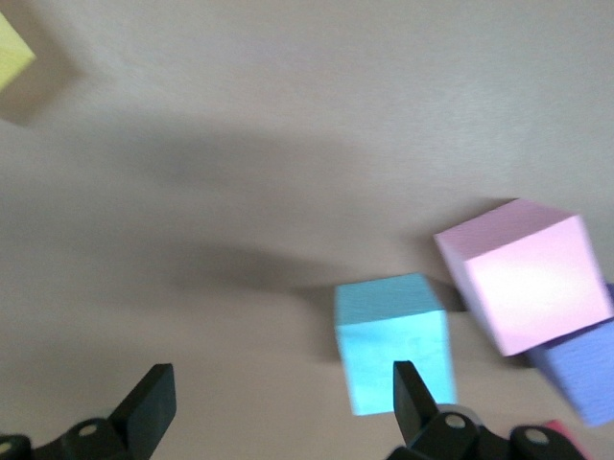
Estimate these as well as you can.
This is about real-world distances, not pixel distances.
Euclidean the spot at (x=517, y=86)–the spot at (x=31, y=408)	0.44 m.
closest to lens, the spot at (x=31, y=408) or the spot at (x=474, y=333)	The spot at (x=474, y=333).
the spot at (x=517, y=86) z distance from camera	0.23 m.
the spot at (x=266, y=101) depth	0.24 m.
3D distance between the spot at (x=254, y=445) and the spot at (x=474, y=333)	0.20 m.
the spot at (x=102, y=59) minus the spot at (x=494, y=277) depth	0.04 m.
